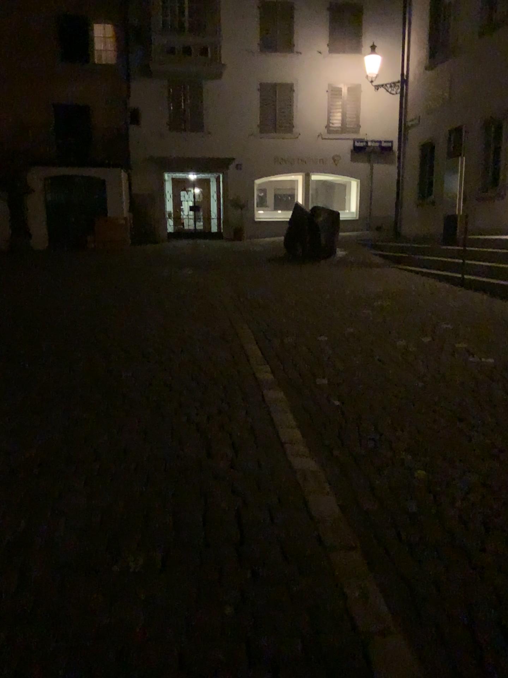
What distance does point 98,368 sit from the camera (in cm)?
438

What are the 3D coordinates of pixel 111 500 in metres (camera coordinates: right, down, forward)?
(-0.63, 0.75, 2.49)

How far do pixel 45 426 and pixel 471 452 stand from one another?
2380 mm

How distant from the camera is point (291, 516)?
7.91ft

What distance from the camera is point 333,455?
9.83ft

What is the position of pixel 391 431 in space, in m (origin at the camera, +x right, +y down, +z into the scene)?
(0.81, 0.58, 3.27)

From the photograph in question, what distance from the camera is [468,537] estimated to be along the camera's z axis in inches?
89.4

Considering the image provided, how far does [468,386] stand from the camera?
3.95 m

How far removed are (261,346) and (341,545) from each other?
9.35 feet

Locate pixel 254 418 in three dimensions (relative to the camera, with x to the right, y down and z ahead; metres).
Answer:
(0.01, 0.54, 3.48)

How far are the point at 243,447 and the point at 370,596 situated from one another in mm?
1270

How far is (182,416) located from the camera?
349 centimetres

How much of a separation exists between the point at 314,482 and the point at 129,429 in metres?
1.17

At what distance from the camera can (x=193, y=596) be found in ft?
6.34

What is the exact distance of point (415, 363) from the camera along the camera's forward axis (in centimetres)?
448

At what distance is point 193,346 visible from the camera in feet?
16.3
